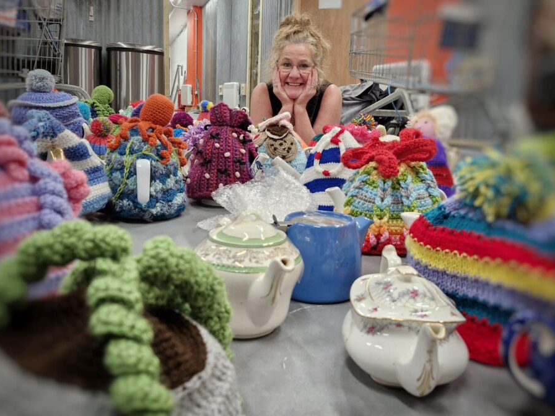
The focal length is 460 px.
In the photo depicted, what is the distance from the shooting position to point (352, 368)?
1.62 ft

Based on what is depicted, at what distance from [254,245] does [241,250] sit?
0.02 metres

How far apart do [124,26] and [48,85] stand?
2319 mm

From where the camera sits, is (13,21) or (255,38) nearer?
(13,21)

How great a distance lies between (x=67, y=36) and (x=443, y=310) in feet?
8.57

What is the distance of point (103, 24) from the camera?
8.65 feet

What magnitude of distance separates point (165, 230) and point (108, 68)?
1.92 metres

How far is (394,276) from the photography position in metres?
0.47

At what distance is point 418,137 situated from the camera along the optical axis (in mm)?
707

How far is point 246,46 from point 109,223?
2.07m

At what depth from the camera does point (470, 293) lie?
1.55ft

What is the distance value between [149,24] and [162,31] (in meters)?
0.08

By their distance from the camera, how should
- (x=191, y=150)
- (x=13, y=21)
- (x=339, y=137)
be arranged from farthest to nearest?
1. (x=191, y=150)
2. (x=339, y=137)
3. (x=13, y=21)

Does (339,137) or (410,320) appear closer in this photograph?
(410,320)

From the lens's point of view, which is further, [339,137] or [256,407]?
[339,137]

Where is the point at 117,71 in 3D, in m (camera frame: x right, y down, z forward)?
(-0.86, -0.74, 2.49)

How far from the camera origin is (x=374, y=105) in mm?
1319

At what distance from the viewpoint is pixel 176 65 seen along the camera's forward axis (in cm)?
273

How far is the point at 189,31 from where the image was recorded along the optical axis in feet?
8.33

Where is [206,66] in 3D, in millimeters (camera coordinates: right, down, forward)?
(-387, -774, 2516)

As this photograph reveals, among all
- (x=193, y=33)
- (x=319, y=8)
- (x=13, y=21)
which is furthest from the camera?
(x=193, y=33)

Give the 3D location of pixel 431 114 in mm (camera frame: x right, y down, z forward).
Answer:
(70, -43, 207)

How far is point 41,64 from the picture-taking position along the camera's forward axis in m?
0.75
